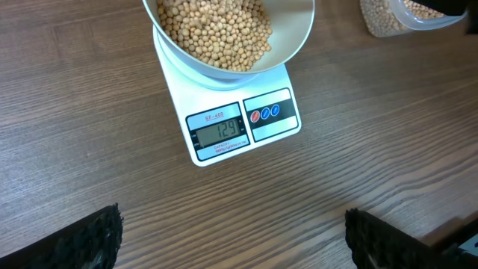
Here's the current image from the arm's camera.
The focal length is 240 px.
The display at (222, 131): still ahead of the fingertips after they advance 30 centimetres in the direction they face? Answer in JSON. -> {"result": false}
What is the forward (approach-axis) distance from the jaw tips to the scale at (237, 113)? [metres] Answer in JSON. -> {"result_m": 0.208}
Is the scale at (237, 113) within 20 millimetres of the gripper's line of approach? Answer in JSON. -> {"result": false}
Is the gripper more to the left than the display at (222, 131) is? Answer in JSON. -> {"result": false}
